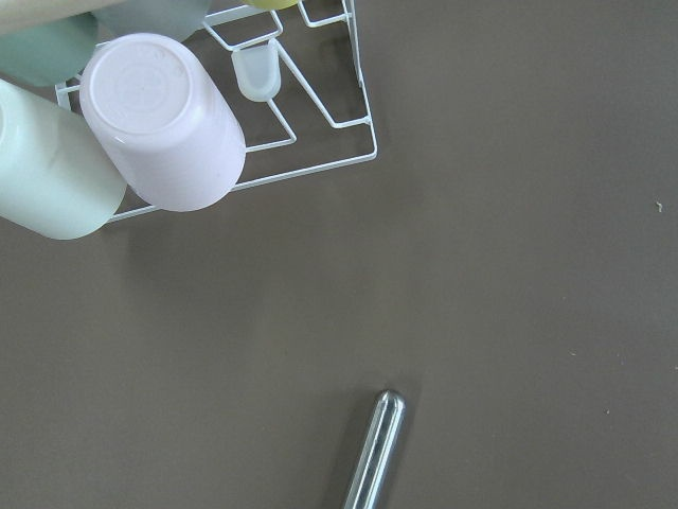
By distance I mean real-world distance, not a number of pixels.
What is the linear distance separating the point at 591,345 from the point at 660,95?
0.618 feet

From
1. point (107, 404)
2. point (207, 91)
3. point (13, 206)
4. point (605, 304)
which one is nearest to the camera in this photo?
point (207, 91)

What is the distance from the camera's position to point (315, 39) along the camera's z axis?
37.0 cm

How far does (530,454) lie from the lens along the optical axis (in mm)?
364

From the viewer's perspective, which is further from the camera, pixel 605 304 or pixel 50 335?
pixel 50 335

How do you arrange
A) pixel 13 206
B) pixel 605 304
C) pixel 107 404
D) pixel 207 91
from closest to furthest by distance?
1. pixel 207 91
2. pixel 13 206
3. pixel 605 304
4. pixel 107 404

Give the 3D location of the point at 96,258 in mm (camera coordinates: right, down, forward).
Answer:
(-189, 1, 384)

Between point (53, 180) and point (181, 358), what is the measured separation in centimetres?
17.7

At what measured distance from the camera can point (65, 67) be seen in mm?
296

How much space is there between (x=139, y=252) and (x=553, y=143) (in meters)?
0.323

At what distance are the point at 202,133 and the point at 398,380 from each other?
0.232 meters

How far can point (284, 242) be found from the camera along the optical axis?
375 mm

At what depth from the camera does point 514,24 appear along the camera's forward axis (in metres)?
0.363

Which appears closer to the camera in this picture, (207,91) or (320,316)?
(207,91)

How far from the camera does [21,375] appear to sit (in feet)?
1.274

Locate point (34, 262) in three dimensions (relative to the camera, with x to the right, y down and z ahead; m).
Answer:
(-0.240, 0.004, 0.387)

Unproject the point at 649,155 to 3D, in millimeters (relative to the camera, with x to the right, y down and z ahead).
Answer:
(226, -74, 358)

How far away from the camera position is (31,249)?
388mm

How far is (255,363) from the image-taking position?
377 mm

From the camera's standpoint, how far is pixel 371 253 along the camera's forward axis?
0.371 meters

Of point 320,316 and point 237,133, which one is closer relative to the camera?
point 237,133

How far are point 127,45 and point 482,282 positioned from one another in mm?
273

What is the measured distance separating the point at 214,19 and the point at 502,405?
0.360 metres
